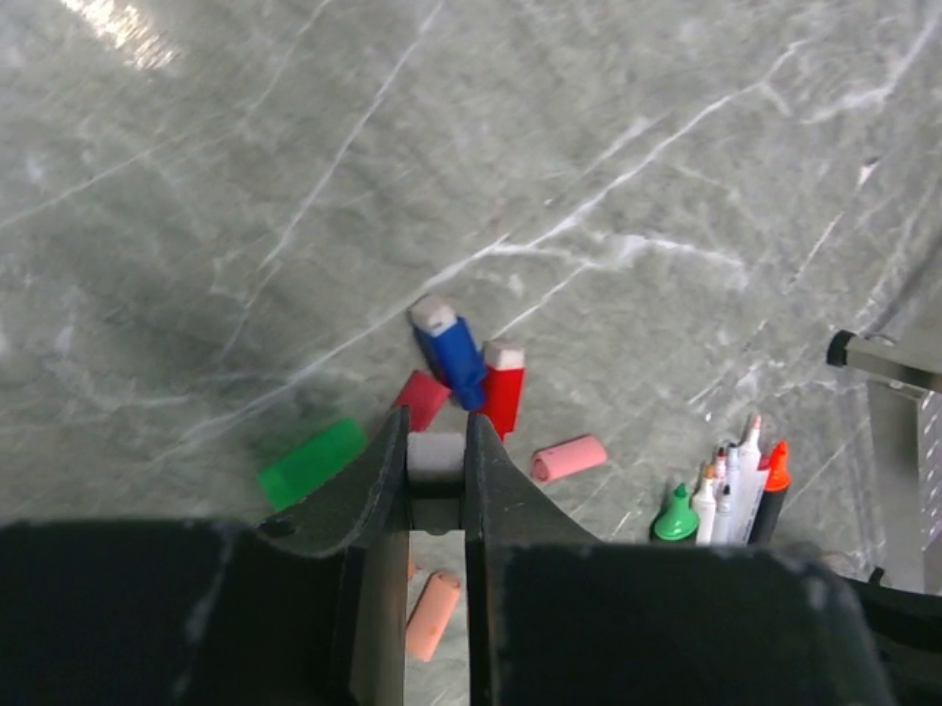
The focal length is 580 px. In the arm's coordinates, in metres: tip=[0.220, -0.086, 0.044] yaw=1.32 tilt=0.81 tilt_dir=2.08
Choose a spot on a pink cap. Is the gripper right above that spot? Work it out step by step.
Pink cap: at (567, 458)
Where the gripper would land: (380, 381)
Gap right in the image ≈ 0.075 m
Gap up in the image ≈ -0.048 m
Image right, in the arm's axes = (cos(yaw), sin(yaw)) = (cos(1.32), sin(1.32)) = (0.248, 0.969)
Image up, in the arm's axes = (-sin(yaw), cos(yaw)) = (-0.969, 0.248)
Move = gap right × image right + gap up × image up = 0.075 × (0.248, 0.969) + (-0.048) × (-0.969, 0.248) = (0.065, 0.061) m
New position = tip + move = (0.220, -0.086) + (0.065, 0.061) = (0.285, -0.025) m
Distance to move = √(0.065² + 0.061²) = 0.089 m
Lined up (within 0.02 m)? 0.089 ≥ 0.02, so no
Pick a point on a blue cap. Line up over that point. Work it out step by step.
Blue cap: at (454, 358)
Where the gripper would land: (380, 381)
Gap right in the image ≈ 0.019 m
Gap up in the image ≈ 0.008 m
Image right, in the arm's axes = (cos(yaw), sin(yaw)) = (cos(1.32), sin(1.32)) = (0.248, 0.969)
Image up, in the arm's axes = (-sin(yaw), cos(yaw)) = (-0.969, 0.248)
Move = gap right × image right + gap up × image up = 0.019 × (0.248, 0.969) + 0.008 × (-0.969, 0.248) = (-0.003, 0.020) m
New position = tip + move = (0.220, -0.086) + (-0.003, 0.020) = (0.217, -0.066) m
Distance to move = √((-0.003)² + 0.020²) = 0.02022 m
Lined up already (within 0.02 m)? 0.02022 ≥ 0.02, so no
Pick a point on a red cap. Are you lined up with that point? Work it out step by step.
Red cap: at (502, 390)
Where the gripper would land: (380, 381)
Gap right in the image ≈ 0.038 m
Gap up in the image ≈ -0.008 m
Image right, in the arm's axes = (cos(yaw), sin(yaw)) = (cos(1.32), sin(1.32)) = (0.248, 0.969)
Image up, in the arm's axes = (-sin(yaw), cos(yaw)) = (-0.969, 0.248)
Move = gap right × image right + gap up × image up = 0.038 × (0.248, 0.969) + (-0.008) × (-0.969, 0.248) = (0.017, 0.035) m
New position = tip + move = (0.220, -0.086) + (0.017, 0.035) = (0.237, -0.051) m
Distance to move = √(0.017² + 0.035²) = 0.039 m
Lined up (within 0.02 m)? 0.039 ≥ 0.02, so no
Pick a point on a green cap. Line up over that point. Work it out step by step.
Green cap: at (311, 462)
Where the gripper would land: (380, 381)
Gap right in the image ≈ -0.026 m
Gap up in the image ≈ -0.016 m
Image right, in the arm's axes = (cos(yaw), sin(yaw)) = (cos(1.32), sin(1.32)) = (0.248, 0.969)
Image up, in the arm's axes = (-sin(yaw), cos(yaw)) = (-0.969, 0.248)
Move = gap right × image right + gap up × image up = -0.026 × (0.248, 0.969) + (-0.016) × (-0.969, 0.248) = (0.009, -0.029) m
New position = tip + move = (0.220, -0.086) + (0.009, -0.029) = (0.229, -0.115) m
Distance to move = √(0.009² + (-0.029)²) = 0.030 m
Lined up already (within 0.02 m)? 0.030 ≥ 0.02, so no
